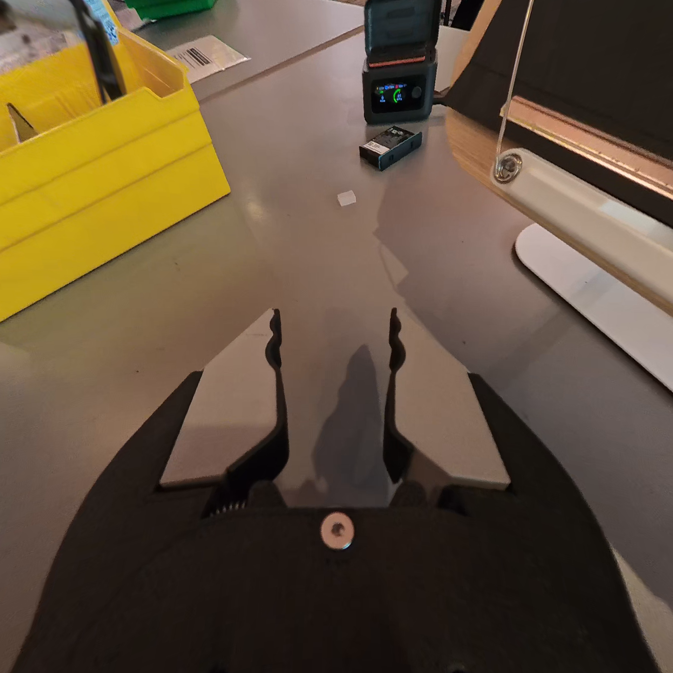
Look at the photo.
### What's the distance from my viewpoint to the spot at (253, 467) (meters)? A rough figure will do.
That's 0.07 m.

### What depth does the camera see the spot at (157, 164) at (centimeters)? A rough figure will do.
Roughly 24 cm from the viewpoint.

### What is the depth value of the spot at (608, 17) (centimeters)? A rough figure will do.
It's 10 cm away.

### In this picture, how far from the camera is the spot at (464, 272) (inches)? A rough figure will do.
Approximately 8 in.

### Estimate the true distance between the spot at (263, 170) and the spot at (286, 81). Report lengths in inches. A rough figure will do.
roughly 9 in

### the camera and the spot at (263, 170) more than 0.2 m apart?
Yes.

